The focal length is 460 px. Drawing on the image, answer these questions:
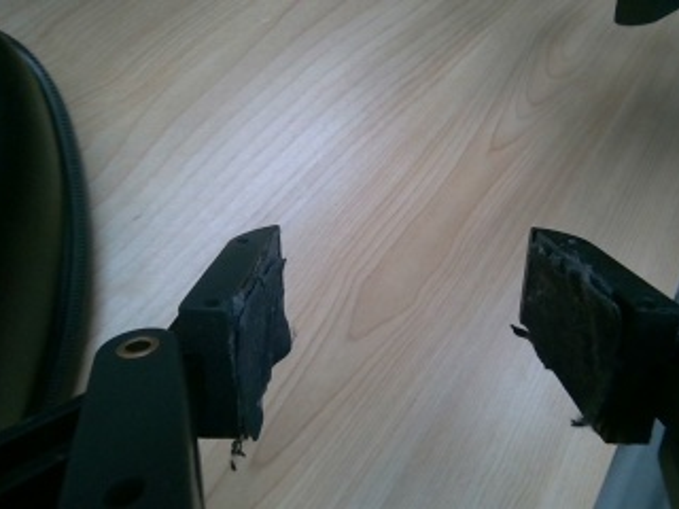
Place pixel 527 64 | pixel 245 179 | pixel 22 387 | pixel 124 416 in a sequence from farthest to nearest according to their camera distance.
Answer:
pixel 527 64, pixel 245 179, pixel 22 387, pixel 124 416

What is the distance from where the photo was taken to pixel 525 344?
20.7 cm

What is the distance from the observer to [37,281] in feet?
0.46

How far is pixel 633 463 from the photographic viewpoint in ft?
0.67

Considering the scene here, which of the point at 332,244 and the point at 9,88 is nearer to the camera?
the point at 9,88

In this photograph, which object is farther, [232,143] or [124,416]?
[232,143]

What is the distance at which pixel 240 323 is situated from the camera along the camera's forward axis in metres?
0.08

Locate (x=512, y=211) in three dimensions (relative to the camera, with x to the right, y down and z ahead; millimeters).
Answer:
(88, -22, 230)

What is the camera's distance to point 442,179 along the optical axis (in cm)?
22.4

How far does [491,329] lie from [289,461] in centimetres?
10.3

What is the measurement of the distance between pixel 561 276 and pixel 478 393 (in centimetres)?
11.9

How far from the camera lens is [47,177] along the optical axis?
14.8 cm

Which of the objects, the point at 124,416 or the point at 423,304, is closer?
the point at 124,416

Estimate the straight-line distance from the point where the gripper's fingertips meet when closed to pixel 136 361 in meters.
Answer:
0.06

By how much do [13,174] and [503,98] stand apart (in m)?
0.23

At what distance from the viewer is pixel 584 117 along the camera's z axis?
0.872 ft

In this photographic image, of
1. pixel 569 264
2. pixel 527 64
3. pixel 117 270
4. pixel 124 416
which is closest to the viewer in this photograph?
pixel 124 416

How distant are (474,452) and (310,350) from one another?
0.08 m

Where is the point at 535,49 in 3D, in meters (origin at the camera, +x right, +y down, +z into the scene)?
(0.120, -0.124, 0.274)

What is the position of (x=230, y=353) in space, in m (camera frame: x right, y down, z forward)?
(-0.017, 0.016, 0.074)

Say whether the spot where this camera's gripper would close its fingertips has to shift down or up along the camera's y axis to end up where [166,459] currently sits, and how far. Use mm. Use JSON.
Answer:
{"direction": "down", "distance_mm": 20}

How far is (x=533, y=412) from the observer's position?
197mm

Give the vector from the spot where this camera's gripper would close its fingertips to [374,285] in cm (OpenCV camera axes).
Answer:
(0.1, 1.1, 8.6)

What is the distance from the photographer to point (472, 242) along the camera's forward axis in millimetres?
217

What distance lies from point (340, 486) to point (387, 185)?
12.8cm

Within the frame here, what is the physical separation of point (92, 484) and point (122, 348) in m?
0.03

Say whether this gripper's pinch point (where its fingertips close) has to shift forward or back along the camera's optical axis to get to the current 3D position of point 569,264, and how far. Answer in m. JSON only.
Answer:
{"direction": "back", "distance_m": 0.025}
